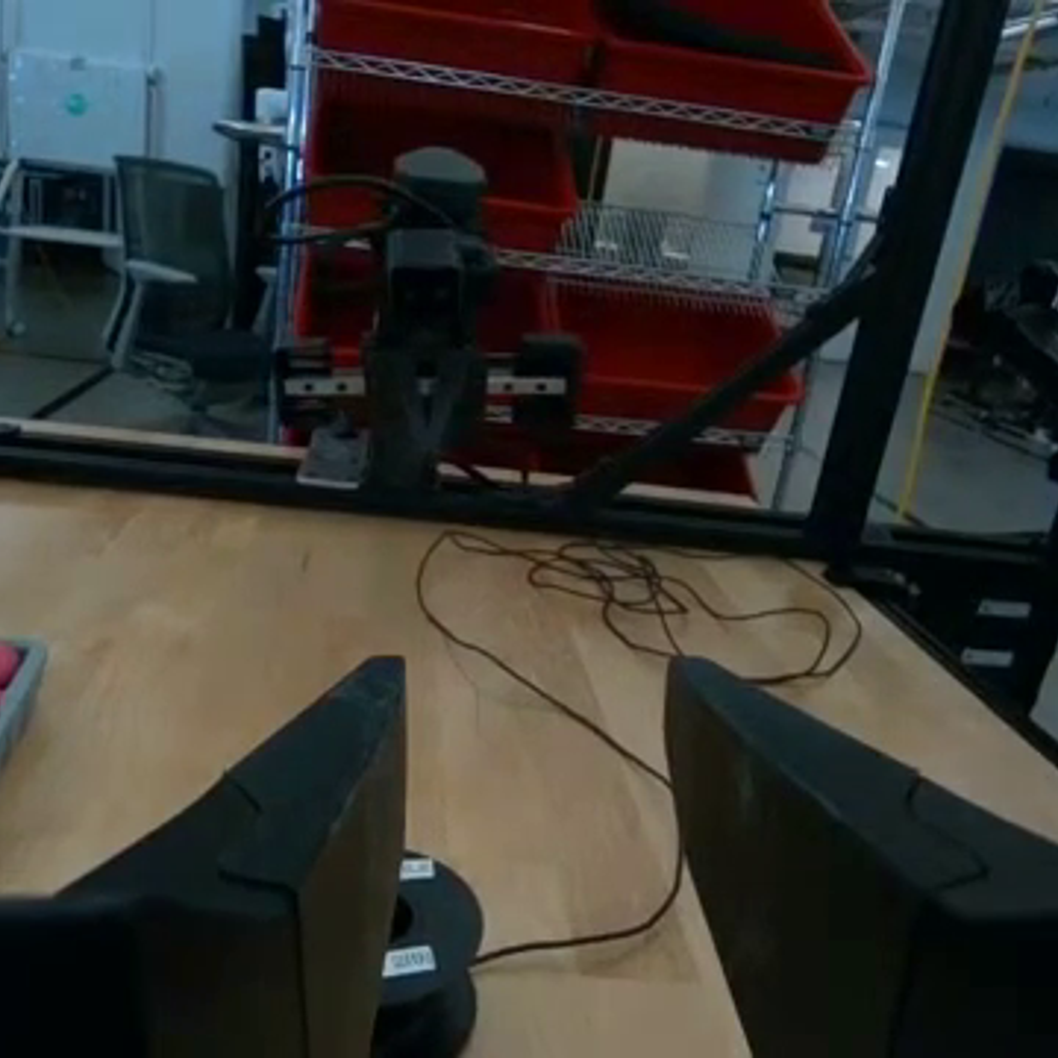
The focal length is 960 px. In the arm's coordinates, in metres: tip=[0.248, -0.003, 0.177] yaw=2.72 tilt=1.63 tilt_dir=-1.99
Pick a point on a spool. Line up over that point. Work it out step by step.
Spool: at (430, 997)
Spot straight below the gripper: below the image
Offset right in the image ≈ 0.000 m
Offset up in the image ≈ 0.124 m
Image right, in the arm's axes = (cos(yaw), sin(yaw)) = (cos(2.72), sin(2.72)) = (-0.912, 0.409)
Image up, in the arm's axes = (-sin(yaw), cos(yaw)) = (-0.409, -0.912)
Move = offset right * image right + offset up * image up = 0.000 * (-0.912, 0.409) + 0.124 * (-0.409, -0.912) = (-0.051, -0.113) m
Goal = tip + move = (0.248, -0.003) + (-0.051, -0.113) = (0.197, -0.116) m
Distance to move = sqrt((-0.051)^2 + (-0.113)^2) = 0.124 m
Lined up already (within 0.02 m)? 0.124 >= 0.02, so no
